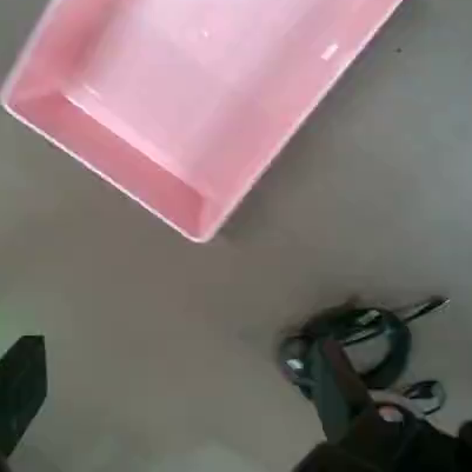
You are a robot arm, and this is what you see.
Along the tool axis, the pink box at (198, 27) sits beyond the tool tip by 35.2 centimetres.
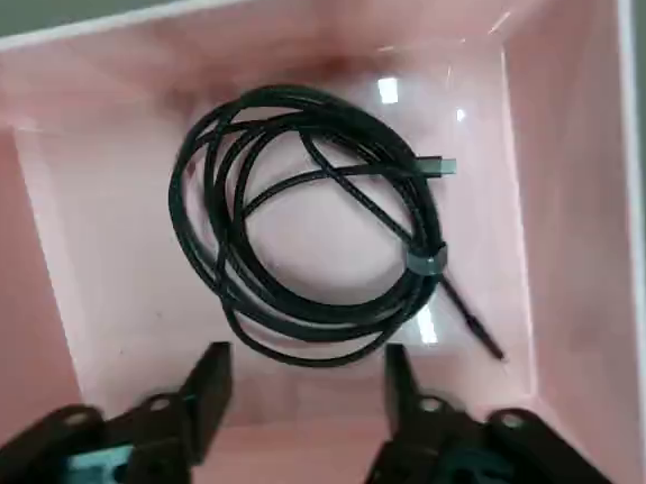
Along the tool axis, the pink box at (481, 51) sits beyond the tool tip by 10.1 centimetres.
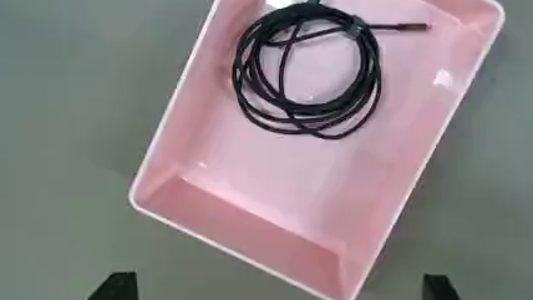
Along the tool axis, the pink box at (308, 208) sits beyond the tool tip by 40.1 centimetres.
